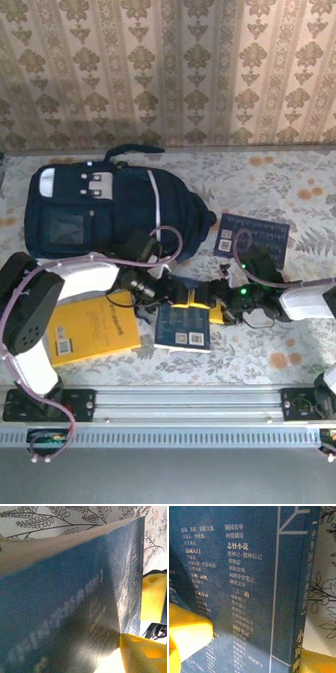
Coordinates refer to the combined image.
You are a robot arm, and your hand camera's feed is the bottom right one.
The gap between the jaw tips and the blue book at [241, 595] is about 0.041 m.
